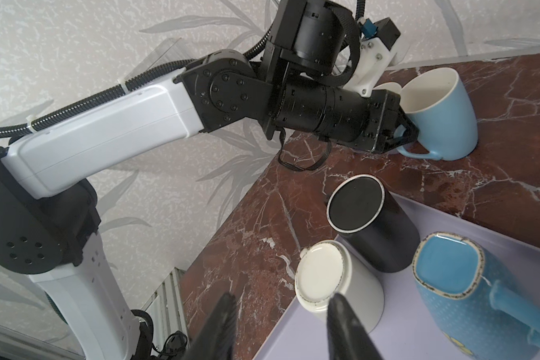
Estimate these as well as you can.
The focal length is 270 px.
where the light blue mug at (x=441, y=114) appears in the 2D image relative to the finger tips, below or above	Above.
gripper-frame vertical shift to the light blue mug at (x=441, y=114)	Down: 3 centimetres.
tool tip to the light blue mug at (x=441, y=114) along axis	26 centimetres.
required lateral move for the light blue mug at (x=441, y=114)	Right.
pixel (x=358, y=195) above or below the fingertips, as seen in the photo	Above.
